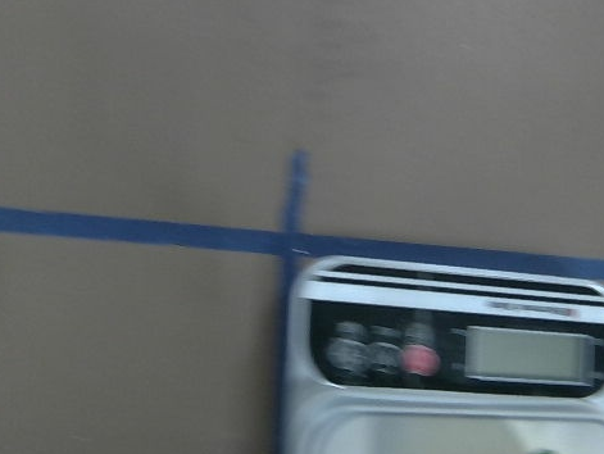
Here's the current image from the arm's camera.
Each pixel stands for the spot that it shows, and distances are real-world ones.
- dist the spot at (x=466, y=394) to the spot at (x=249, y=398): 9.7 centimeters
- dist the spot at (x=117, y=40) to the spot at (x=19, y=364): 14.8 centimeters
- dist the spot at (x=31, y=422) to the spot at (x=449, y=177): 21.8 centimeters
- lens-to-spot at (x=31, y=422) distance: 25.6 centimeters
- the spot at (x=19, y=364) range from camera: 25.6 centimeters
- depth at the spot at (x=449, y=177): 28.8 centimeters
- distance from camera to the spot at (x=249, y=398): 27.0 centimeters
- estimated depth of the spot at (x=321, y=361): 25.8 centimeters
